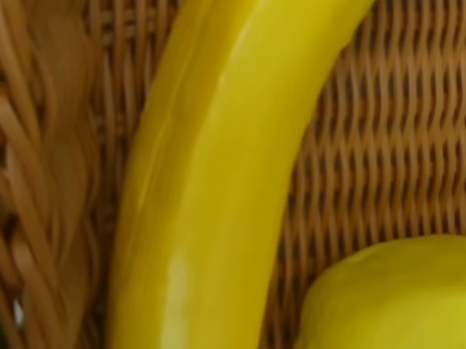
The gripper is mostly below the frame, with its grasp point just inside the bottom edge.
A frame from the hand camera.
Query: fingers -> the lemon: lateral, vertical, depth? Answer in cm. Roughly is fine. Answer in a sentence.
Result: My fingers reach the lemon once I move 3 cm to the right, 3 cm down and 5 cm forward.
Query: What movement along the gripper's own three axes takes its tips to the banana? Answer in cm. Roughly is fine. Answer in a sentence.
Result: Relative to the jaws and in their own frame, the banana is 1 cm to the left, 2 cm up and 5 cm forward.
